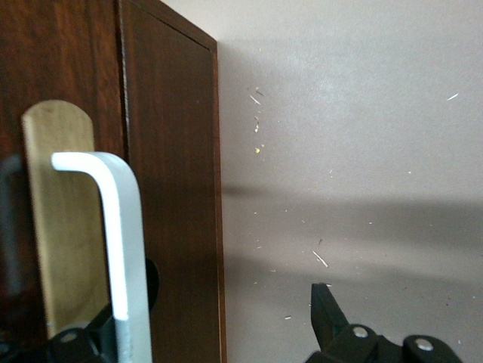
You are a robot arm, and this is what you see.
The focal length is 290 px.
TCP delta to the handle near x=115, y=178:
Left 1.5 in; up 2.7 in; back 1.9 in.
